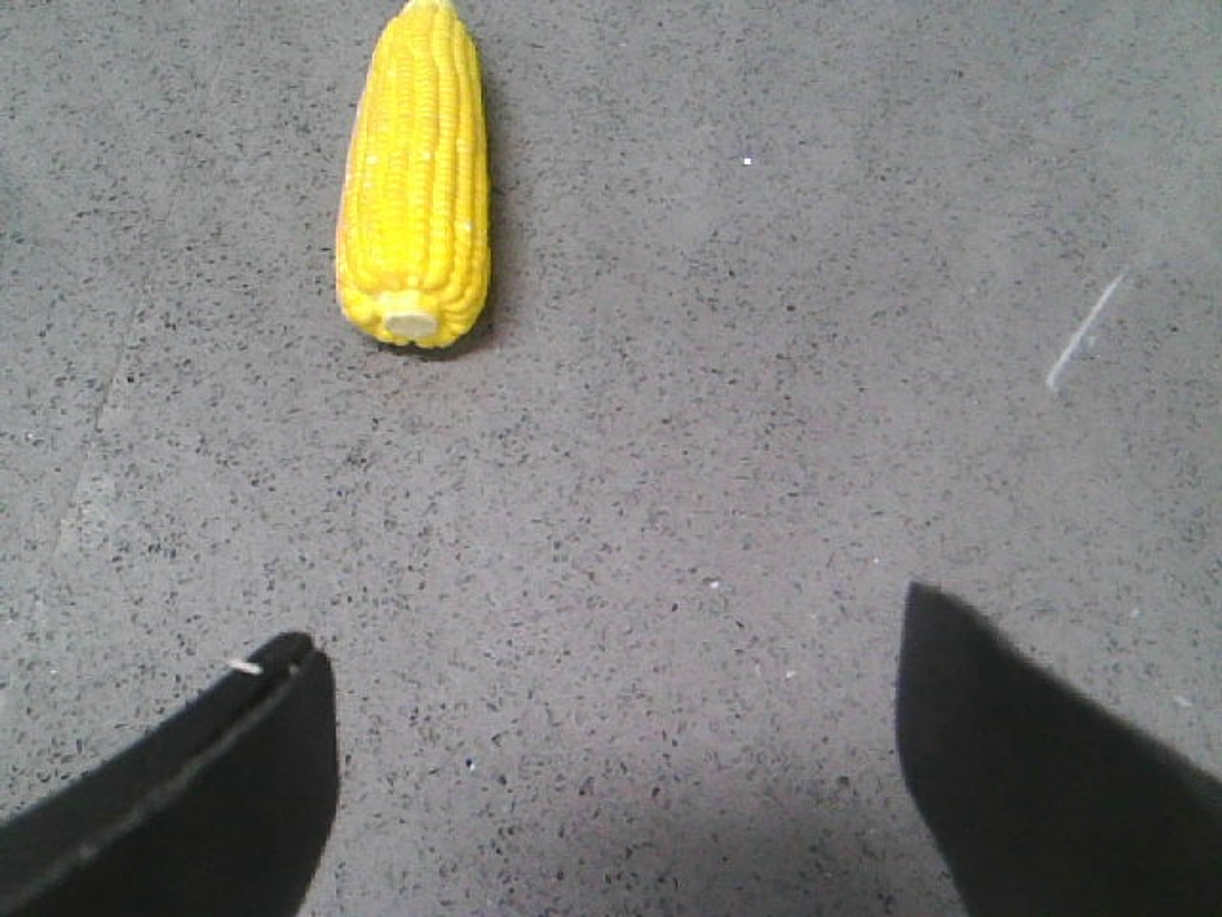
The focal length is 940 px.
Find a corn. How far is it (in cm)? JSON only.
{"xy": [413, 258], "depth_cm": 30.2}
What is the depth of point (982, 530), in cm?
30.9
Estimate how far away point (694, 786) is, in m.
0.259
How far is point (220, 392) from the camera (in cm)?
31.8
